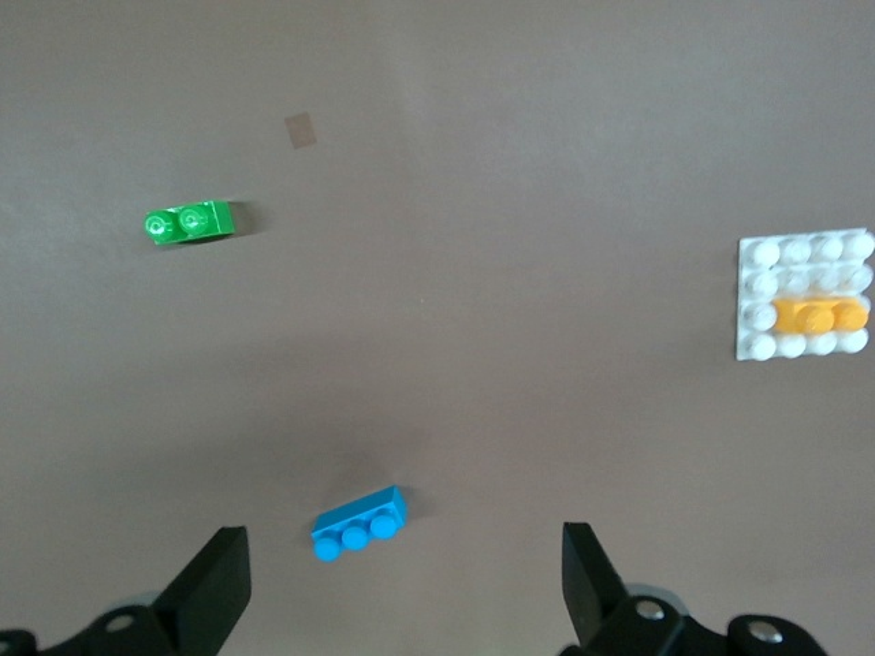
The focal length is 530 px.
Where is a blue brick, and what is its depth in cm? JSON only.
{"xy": [358, 522], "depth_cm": 54.9}
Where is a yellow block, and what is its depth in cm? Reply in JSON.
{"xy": [820, 315], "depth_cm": 49.4}
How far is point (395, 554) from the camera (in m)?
0.603
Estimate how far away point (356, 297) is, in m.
0.541
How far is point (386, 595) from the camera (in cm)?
61.4
